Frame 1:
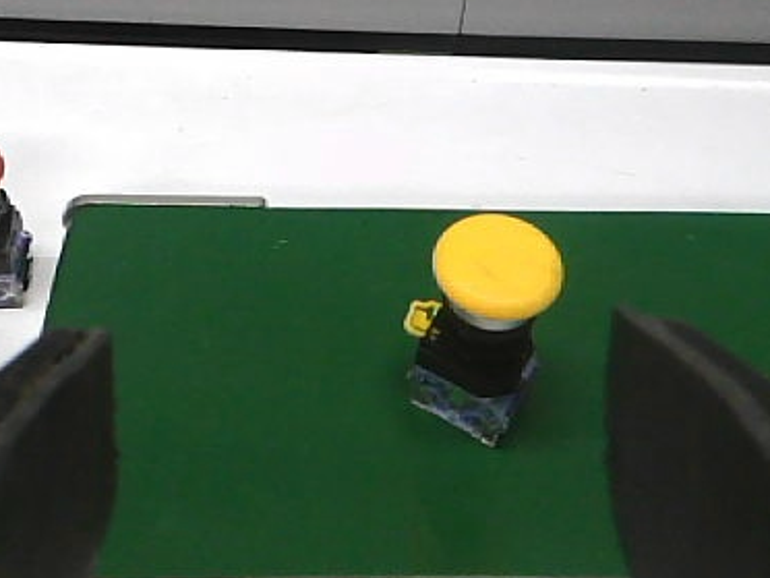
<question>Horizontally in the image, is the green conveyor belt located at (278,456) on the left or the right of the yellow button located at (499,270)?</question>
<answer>left</answer>
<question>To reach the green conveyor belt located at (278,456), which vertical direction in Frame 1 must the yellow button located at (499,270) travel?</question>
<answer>down</answer>
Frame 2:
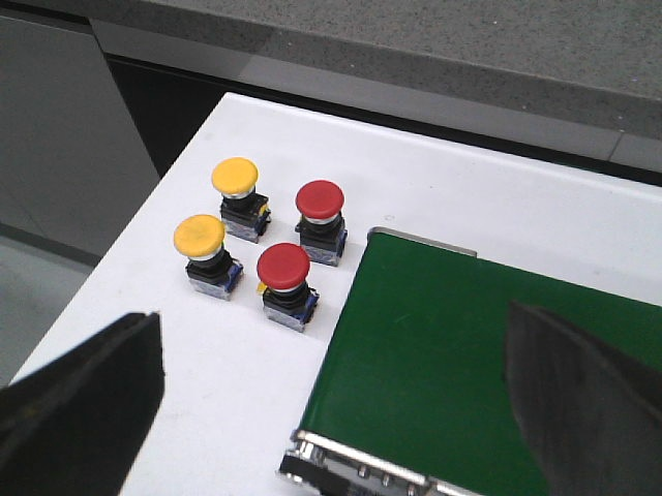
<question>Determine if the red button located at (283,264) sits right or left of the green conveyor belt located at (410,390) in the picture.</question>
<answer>left</answer>
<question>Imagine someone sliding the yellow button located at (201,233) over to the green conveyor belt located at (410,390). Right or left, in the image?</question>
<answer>right</answer>
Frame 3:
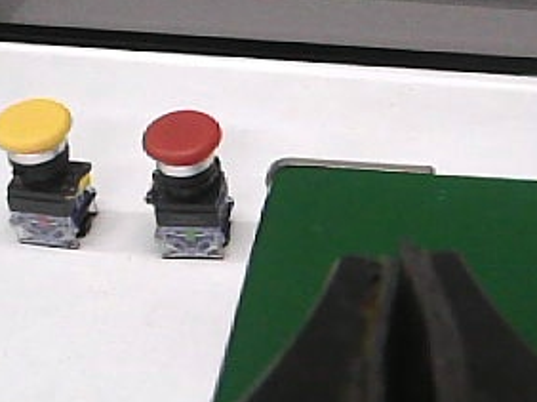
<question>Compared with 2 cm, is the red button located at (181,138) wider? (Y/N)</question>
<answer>Y</answer>
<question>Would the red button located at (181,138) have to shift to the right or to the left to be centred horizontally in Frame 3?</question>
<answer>right</answer>
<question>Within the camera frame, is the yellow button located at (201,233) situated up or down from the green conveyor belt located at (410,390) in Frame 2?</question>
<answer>up</answer>
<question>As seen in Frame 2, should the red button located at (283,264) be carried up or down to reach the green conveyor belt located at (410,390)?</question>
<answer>down</answer>
